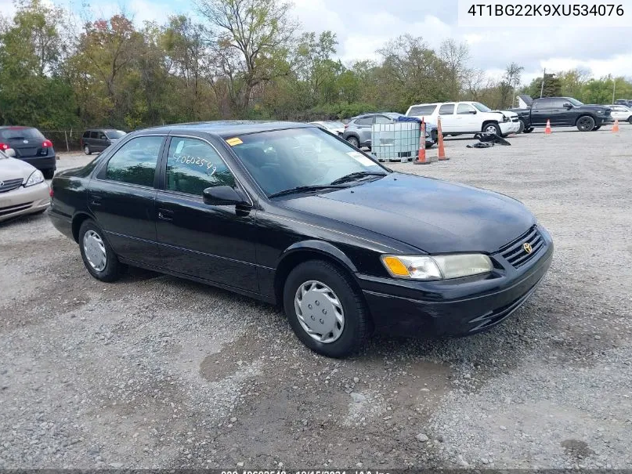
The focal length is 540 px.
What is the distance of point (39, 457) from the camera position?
9.11 ft

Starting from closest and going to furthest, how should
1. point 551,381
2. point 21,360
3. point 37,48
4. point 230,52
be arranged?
point 551,381
point 21,360
point 37,48
point 230,52

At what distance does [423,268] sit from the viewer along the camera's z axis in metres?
3.19

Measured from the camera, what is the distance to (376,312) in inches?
131

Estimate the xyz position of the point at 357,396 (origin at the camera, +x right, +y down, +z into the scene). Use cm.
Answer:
(24, 94, 318)

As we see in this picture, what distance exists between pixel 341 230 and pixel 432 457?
1430 millimetres

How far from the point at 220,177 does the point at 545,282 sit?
2.98 m

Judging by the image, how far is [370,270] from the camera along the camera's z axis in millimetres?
3290

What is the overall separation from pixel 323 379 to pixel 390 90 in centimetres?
4849

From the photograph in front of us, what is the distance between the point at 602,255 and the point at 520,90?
72.4 m

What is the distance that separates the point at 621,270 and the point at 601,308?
106 cm

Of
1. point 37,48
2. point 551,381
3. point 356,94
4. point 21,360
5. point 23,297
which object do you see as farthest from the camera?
point 356,94

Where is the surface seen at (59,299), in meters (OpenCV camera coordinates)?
(-2.40, 0.58, 5.03)

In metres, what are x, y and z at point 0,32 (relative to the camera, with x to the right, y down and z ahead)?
(-21.12, -13.68, 35.95)

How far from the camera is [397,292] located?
321 cm

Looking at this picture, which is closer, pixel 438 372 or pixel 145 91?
pixel 438 372

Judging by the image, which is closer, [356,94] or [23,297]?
[23,297]

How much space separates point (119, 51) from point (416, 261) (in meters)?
42.9

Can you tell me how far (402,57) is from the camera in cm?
4998

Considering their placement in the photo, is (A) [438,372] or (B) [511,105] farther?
(B) [511,105]

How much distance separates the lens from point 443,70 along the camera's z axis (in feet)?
157

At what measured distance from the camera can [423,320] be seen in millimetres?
3202

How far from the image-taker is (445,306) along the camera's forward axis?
10.3ft
